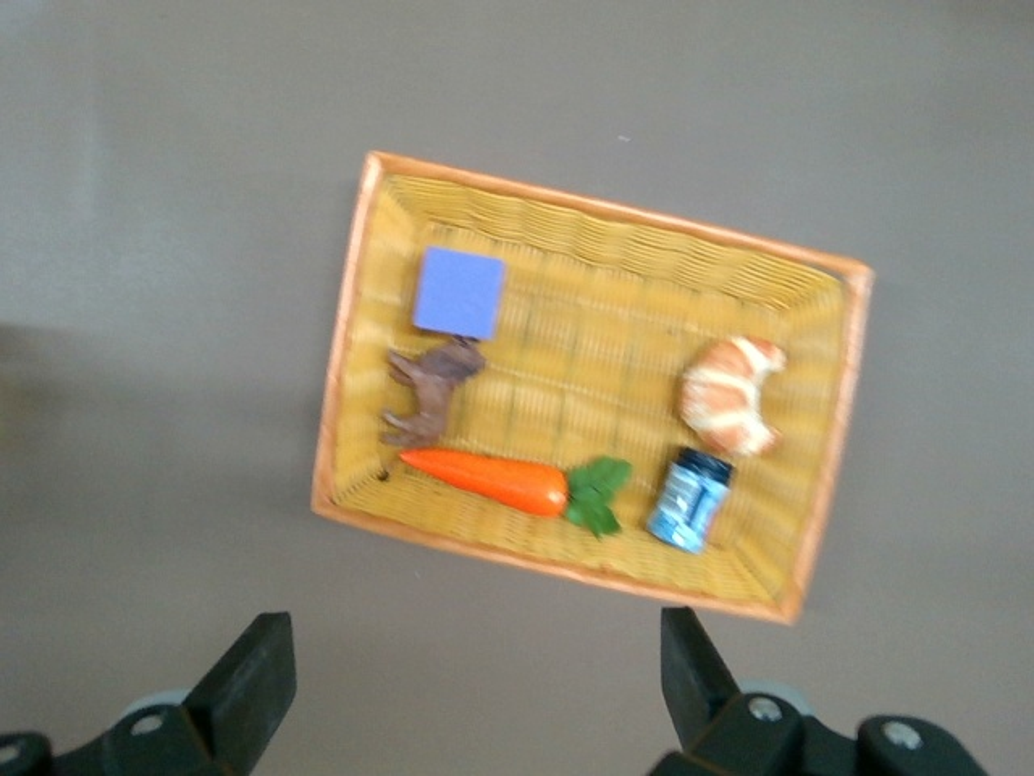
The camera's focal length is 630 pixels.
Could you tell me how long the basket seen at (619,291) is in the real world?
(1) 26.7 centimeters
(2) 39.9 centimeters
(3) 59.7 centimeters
2
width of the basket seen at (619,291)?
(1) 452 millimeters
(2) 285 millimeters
2
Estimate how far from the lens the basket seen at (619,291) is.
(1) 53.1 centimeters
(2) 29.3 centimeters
1
